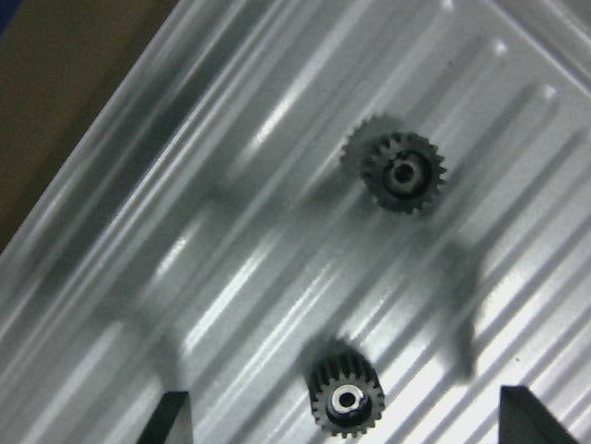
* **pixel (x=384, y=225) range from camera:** 143 mm
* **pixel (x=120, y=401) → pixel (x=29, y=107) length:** 87 mm
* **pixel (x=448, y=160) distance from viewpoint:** 140 mm
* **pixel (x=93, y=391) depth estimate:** 151 mm
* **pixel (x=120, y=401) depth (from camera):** 152 mm
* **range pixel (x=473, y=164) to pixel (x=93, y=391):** 127 mm
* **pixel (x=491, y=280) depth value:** 147 mm
